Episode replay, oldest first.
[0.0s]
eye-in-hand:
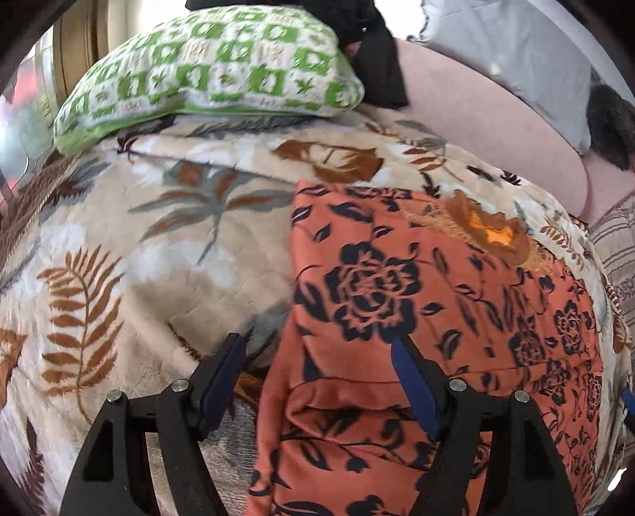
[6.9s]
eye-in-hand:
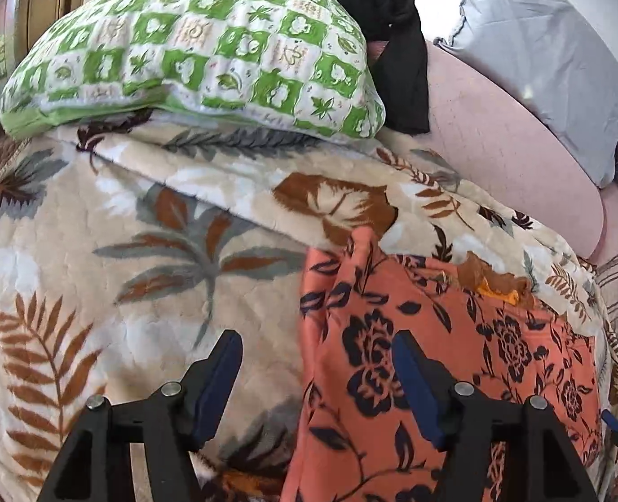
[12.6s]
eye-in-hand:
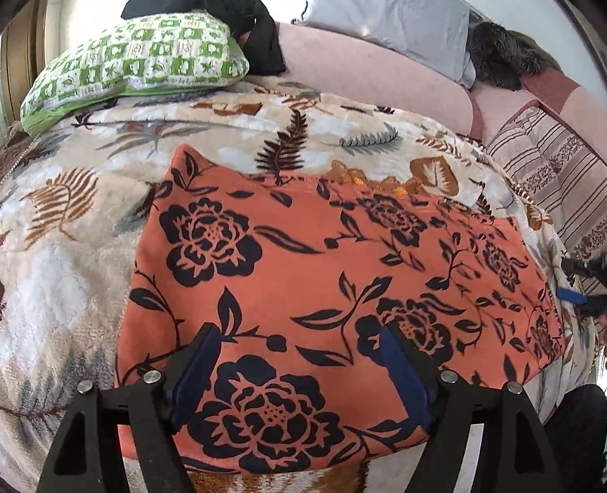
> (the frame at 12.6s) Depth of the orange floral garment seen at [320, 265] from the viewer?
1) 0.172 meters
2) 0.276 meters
1) 0.172 meters
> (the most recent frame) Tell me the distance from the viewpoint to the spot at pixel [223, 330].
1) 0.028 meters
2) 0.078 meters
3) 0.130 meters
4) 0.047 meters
3) 0.130 meters
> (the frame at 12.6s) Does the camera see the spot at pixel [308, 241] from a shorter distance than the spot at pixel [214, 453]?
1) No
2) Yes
1) No
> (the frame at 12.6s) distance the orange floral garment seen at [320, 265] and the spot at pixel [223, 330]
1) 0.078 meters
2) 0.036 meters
1) 0.078 meters
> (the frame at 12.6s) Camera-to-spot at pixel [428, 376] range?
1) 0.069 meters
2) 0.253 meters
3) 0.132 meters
1) 0.069 meters
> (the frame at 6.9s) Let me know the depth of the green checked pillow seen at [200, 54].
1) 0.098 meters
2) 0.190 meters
2) 0.190 meters
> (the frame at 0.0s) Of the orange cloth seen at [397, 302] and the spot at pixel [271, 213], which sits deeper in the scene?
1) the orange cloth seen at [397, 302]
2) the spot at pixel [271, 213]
2) the spot at pixel [271, 213]
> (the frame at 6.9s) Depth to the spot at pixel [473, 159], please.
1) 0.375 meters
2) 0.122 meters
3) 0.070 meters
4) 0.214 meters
1) 0.375 meters
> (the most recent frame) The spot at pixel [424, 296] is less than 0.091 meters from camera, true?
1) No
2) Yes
1) No
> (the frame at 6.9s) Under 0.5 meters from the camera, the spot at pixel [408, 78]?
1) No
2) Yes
2) Yes
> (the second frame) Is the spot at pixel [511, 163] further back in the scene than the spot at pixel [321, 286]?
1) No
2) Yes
2) Yes
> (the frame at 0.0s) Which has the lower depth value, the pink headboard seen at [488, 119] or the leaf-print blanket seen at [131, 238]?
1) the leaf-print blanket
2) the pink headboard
1) the leaf-print blanket
